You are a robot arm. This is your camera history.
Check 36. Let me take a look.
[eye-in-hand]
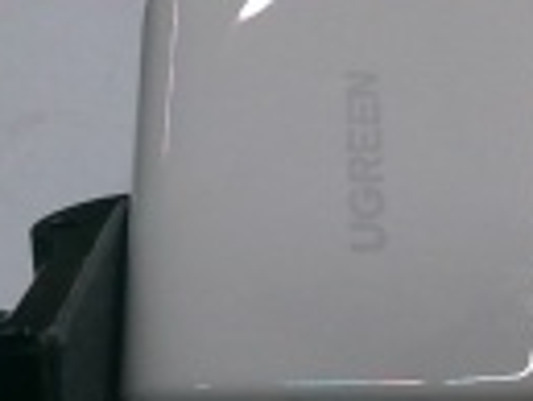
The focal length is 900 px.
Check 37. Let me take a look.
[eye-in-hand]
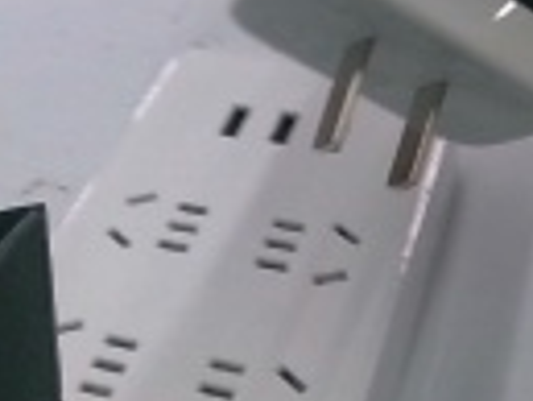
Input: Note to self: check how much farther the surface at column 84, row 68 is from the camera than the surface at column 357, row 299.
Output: ~12.6cm
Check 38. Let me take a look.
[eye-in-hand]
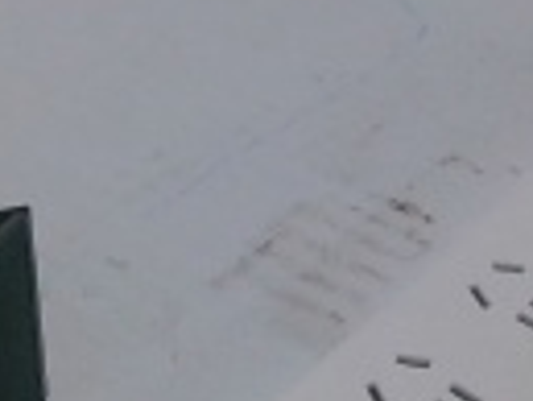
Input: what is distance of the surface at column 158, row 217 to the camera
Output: ~29.0cm
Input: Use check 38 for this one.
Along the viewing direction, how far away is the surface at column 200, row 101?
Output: ~34.4cm
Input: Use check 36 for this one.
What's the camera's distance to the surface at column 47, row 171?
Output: ~31.1cm
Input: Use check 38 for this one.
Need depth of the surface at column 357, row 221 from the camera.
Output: ~28.9cm
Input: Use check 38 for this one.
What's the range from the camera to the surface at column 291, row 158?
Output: ~31.4cm
